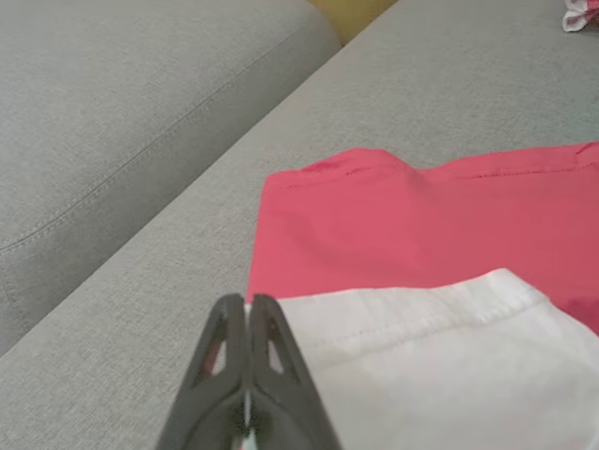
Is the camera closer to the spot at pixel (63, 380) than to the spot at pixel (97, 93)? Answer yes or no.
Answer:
Yes
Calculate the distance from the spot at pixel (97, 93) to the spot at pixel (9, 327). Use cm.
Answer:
The distance is about 25.0 centimeters.
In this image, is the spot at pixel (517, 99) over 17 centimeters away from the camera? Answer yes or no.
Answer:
Yes
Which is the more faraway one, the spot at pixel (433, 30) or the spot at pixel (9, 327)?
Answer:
The farther one is the spot at pixel (433, 30).
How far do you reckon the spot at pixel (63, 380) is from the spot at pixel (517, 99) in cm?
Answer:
It's about 35.6 centimeters.
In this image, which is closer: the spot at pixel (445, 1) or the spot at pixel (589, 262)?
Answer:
The spot at pixel (589, 262) is the nearer one.
